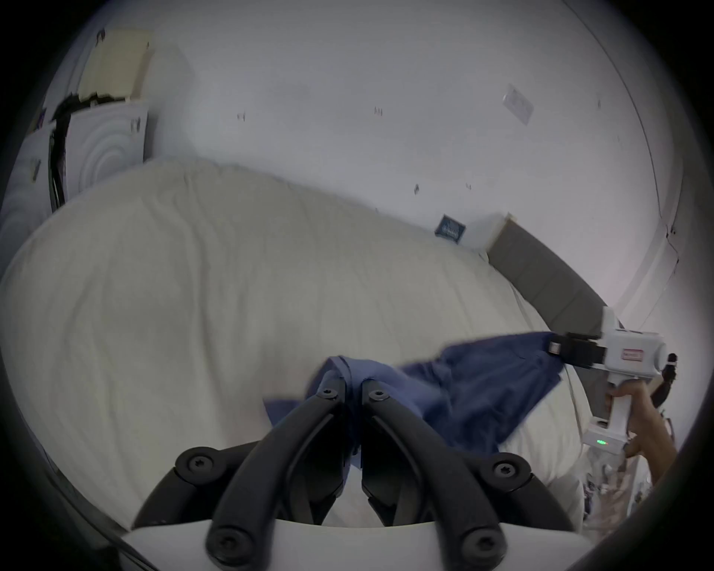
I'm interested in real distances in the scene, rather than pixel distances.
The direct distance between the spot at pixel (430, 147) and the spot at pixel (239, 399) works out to one hundred seventeen centimetres.
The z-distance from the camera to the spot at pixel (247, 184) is sixty-six centimetres.
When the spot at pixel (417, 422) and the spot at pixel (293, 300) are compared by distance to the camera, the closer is the spot at pixel (417, 422).
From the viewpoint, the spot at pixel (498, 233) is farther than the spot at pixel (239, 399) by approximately eighty-seven centimetres.
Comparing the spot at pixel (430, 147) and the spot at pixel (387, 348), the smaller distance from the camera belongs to the spot at pixel (387, 348).
